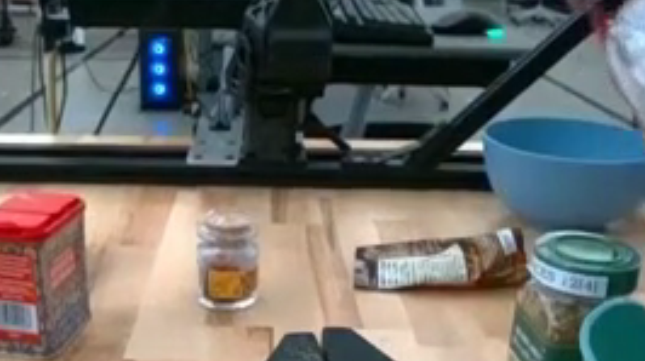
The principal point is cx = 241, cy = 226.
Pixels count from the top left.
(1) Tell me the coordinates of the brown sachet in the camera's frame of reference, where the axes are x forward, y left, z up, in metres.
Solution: (0.551, -0.162, -0.025)
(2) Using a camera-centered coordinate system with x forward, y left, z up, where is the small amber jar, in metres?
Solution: (0.506, 0.010, -0.003)
